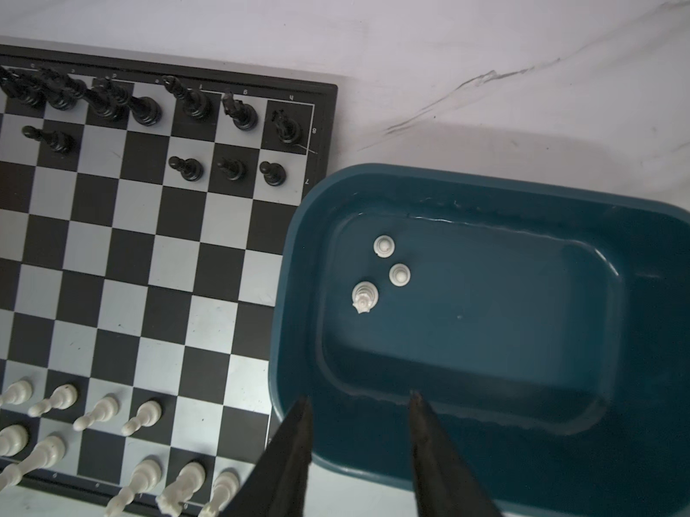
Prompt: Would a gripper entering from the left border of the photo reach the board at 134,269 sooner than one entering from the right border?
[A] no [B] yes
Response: [B] yes

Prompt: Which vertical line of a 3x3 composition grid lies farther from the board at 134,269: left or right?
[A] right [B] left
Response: [A] right

